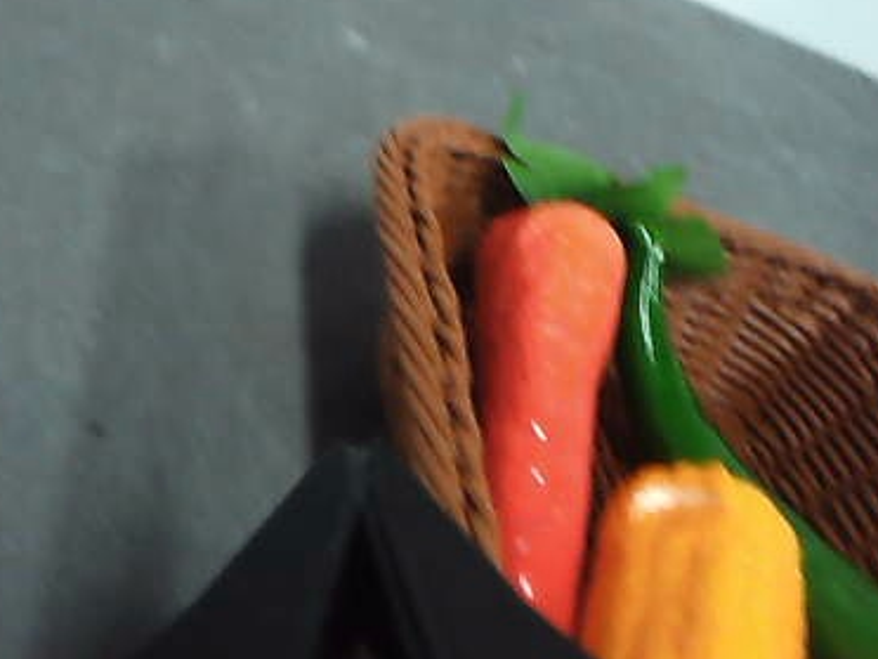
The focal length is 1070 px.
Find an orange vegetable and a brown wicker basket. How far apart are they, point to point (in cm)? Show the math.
Orange vegetable: at (697, 582), depth ≈ 22.8 cm
Brown wicker basket: at (827, 388), depth ≈ 35.7 cm
Gap in the image plane ≈ 8.4 cm
Depth gap = 35.7 − 22.8 = 12.9 cm
Total distance = √(gap in the image plane² + depth gap²) = √(8.4² + 12.9²) = 15.4 cm
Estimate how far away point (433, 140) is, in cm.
31.0
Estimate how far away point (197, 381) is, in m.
0.29
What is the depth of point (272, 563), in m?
0.10
